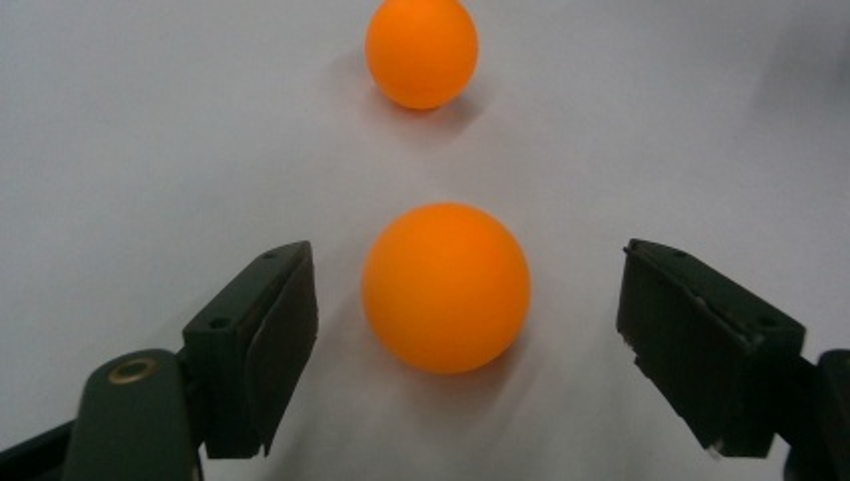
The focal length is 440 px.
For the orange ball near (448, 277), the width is 3.8 cm.
